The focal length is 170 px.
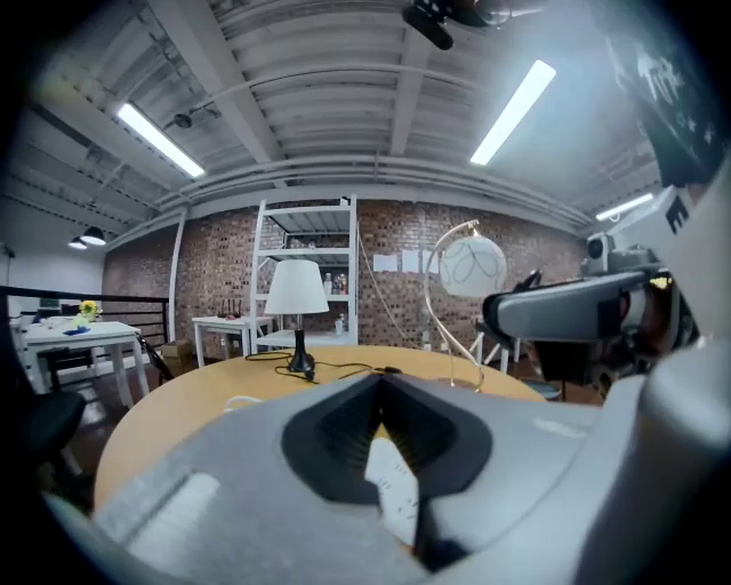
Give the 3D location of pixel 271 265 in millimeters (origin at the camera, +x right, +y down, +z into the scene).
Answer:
(-1151, -289, 1829)

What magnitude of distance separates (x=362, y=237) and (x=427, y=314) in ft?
3.867

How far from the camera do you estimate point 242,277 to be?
1793 mm

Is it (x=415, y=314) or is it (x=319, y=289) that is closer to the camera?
(x=319, y=289)

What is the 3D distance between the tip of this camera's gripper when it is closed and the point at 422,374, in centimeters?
47.1

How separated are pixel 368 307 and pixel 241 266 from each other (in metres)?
1.626

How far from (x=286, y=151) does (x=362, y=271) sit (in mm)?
1760

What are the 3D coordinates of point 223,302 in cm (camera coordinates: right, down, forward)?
(-181.4, 14.7, 174.1)

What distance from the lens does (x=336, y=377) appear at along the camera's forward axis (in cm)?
46.8

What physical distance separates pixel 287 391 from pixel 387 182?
2.318 m

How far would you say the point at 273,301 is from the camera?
0.464 m

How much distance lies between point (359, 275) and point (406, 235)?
2.403ft

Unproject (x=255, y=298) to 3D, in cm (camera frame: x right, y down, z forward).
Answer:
(-96.6, 7.1, 128.7)

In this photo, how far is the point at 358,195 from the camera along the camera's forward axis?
192.9cm

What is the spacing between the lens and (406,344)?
6.178 ft

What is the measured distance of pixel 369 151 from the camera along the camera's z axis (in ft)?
5.670

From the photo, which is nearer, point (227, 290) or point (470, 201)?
point (227, 290)

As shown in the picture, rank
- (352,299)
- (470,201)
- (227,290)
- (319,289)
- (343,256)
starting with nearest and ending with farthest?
(319,289) → (352,299) → (343,256) → (227,290) → (470,201)

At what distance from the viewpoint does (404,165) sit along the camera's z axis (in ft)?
5.453

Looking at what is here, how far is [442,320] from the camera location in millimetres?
1939

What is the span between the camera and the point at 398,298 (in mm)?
1923

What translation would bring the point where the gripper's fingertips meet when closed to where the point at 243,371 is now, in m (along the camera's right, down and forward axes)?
(-0.403, 0.203, 0.327)

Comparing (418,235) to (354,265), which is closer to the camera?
(354,265)

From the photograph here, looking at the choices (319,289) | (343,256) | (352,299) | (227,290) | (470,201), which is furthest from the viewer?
(470,201)

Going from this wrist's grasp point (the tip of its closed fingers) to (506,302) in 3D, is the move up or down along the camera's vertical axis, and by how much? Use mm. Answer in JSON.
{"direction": "up", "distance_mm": 46}

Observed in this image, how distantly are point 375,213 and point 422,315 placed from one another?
133.8 centimetres

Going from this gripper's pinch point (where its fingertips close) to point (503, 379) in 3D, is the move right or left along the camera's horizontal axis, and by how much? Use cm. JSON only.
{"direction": "right", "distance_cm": 37.5}
